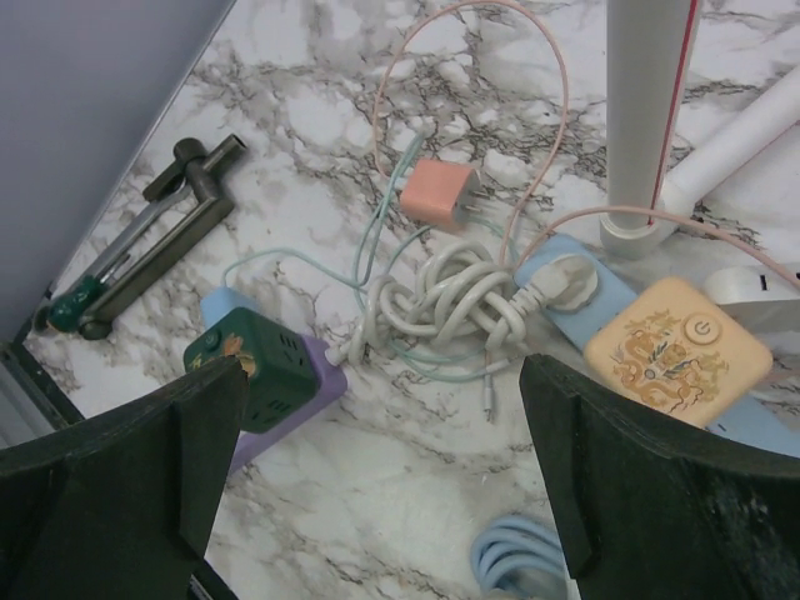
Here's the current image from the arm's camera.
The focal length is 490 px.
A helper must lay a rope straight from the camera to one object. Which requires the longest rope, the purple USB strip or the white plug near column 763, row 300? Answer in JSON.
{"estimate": "the purple USB strip"}
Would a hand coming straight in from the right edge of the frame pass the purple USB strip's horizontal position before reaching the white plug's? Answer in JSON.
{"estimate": "no"}
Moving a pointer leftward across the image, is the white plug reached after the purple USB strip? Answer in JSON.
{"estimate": "no"}
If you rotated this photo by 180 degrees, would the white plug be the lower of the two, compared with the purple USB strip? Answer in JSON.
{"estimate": "yes"}
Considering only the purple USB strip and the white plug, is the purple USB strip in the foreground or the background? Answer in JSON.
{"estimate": "the background"}
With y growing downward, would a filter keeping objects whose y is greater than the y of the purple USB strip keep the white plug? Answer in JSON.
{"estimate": "no"}
